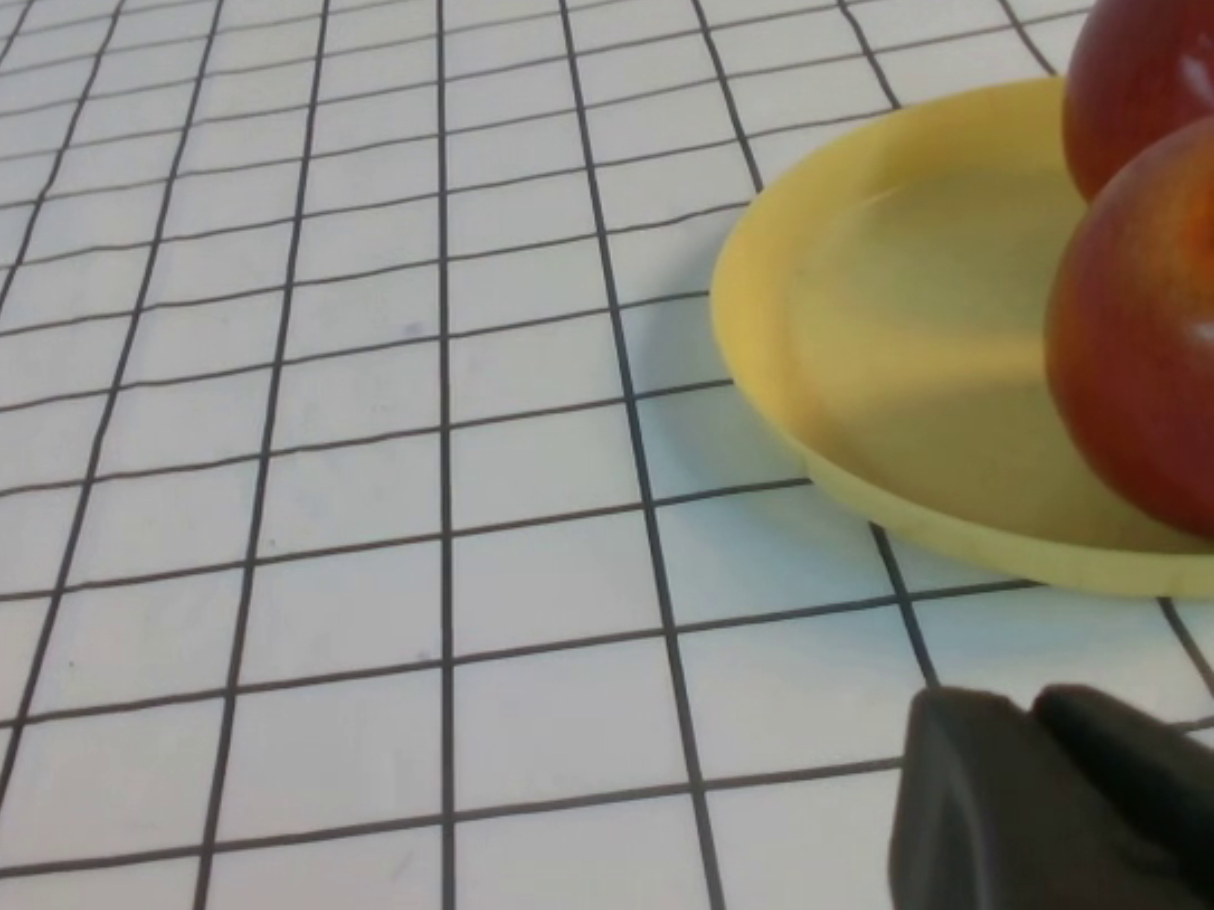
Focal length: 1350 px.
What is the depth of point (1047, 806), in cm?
9.1
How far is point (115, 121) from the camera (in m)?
0.54
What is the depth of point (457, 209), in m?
0.43
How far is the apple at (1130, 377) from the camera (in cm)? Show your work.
True span ≈ 6.5 cm
Endpoints: (1130, 164), (1130, 499)
Span in the image = 499 − 164 = 335 px
Depth = focal length × true span / span in the image = 1350 × 6.5 / 335 = 26.2 cm
